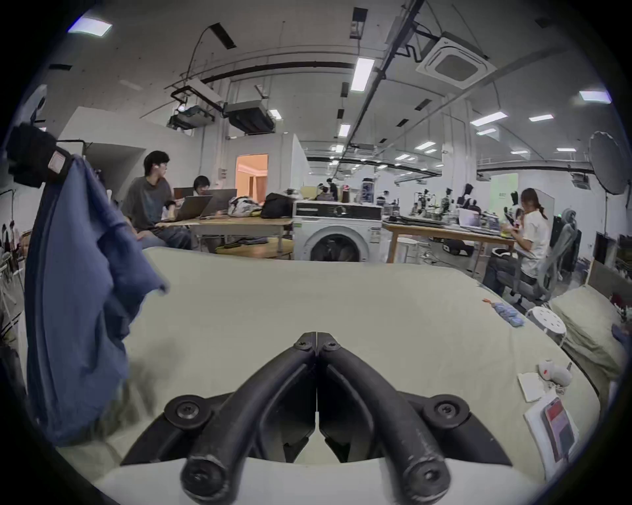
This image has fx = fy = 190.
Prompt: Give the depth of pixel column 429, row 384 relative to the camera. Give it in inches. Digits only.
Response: 9.6

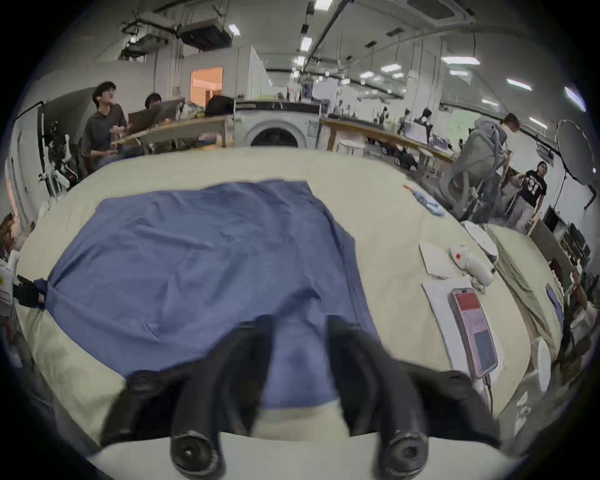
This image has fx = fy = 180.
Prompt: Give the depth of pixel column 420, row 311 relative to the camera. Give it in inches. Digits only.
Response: 8.1

